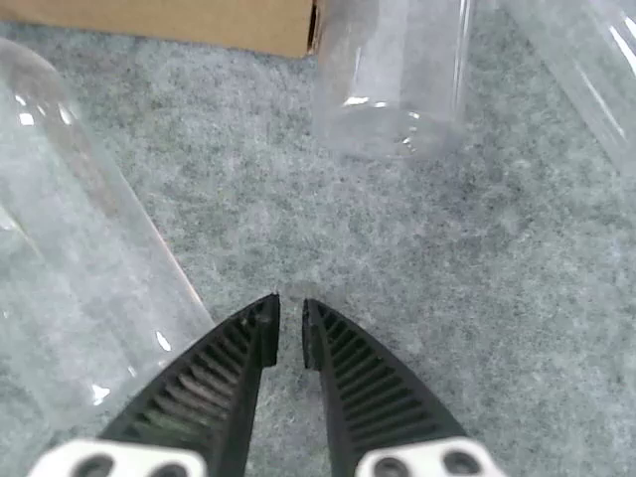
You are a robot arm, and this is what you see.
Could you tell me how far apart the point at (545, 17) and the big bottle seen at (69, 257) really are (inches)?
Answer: 6.7
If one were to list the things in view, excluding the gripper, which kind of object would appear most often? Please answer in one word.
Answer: Containers
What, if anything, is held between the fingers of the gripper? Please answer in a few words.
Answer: Nothing is being held.
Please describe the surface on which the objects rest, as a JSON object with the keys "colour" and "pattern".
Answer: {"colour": "grey", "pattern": "mottled"}
